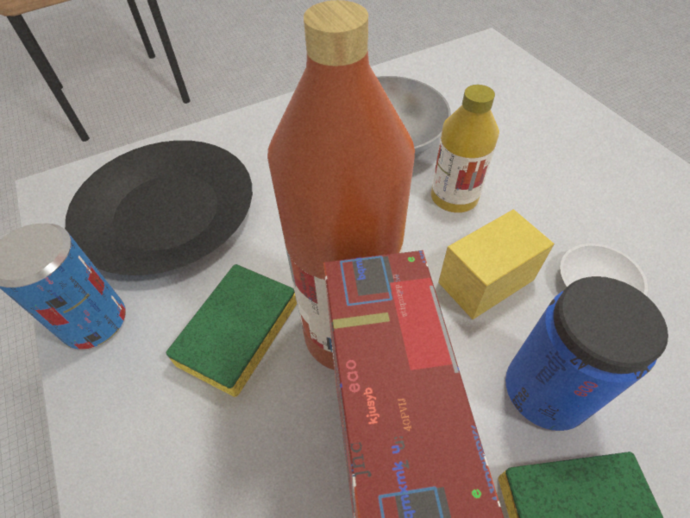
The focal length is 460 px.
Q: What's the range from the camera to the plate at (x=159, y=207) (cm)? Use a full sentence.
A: Measured from the camera, the plate at (x=159, y=207) is 56.2 cm away.
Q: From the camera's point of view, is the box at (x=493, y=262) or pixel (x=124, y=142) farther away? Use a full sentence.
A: Of the pair pixel (x=124, y=142) and the box at (x=493, y=262), the one farther out is pixel (x=124, y=142).
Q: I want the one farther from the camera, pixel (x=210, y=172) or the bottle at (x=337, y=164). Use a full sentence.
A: Given pixel (x=210, y=172) and the bottle at (x=337, y=164), the farther one from the lens is pixel (x=210, y=172).
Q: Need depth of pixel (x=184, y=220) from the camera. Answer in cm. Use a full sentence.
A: Along the camera's viewing axis, pixel (x=184, y=220) is 54.8 cm out.
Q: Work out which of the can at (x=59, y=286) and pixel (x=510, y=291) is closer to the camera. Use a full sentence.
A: Depth-wise, of the can at (x=59, y=286) and pixel (x=510, y=291), the nearer is the can at (x=59, y=286).
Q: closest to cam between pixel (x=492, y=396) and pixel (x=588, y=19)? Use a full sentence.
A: Depth-wise, of pixel (x=492, y=396) and pixel (x=588, y=19), the nearer is pixel (x=492, y=396).
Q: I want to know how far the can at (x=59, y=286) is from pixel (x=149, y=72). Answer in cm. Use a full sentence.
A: As the crow flies, the can at (x=59, y=286) to pixel (x=149, y=72) is 176.4 cm.
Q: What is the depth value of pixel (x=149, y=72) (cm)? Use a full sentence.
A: Relative to the camera, pixel (x=149, y=72) sits at a depth of 185.9 cm.
